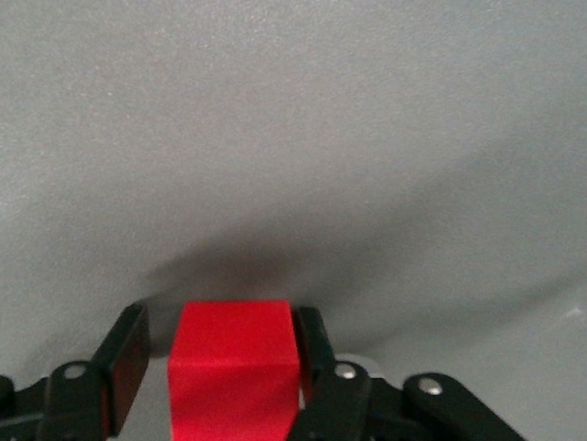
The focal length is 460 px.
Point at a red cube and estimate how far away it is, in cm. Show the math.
Pixel: (234, 360)
Endpoints: (169, 379), (298, 379)
Size in pixels = 298 - 169 = 129 px
Real size ~ 3.2 cm
Distance = focal length * real size / size in pixels = 460 * 3.2 / 129 = 11.4 cm
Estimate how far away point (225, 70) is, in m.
0.137
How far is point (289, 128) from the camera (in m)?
0.140
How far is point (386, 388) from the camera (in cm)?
11.5
